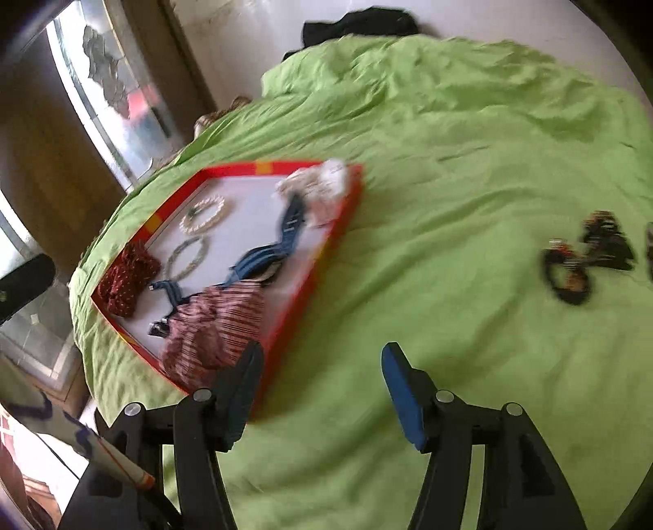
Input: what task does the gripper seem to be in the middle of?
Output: sorting hair ties and bracelets
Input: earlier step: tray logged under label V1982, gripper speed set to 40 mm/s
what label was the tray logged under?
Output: V1982
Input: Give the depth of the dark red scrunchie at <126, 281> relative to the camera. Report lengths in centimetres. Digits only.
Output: 21.2
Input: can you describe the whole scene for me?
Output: a shallow white tray with a red rim sits on a rumpled green cloth, holding scrunchies, beaded bracelets and a blue strap. a few dark accessories lie on the cloth off to the right. two black gripper fingers with blue pads reach in from the bottom, and there's patterned glass on the left.
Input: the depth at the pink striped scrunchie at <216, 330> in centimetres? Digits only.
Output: 15.4
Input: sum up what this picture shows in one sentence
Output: a black gripper is poised over a green cloth with a red-rimmed tray of scrunchies and bracelets on it and a few dark accessories off to the side.
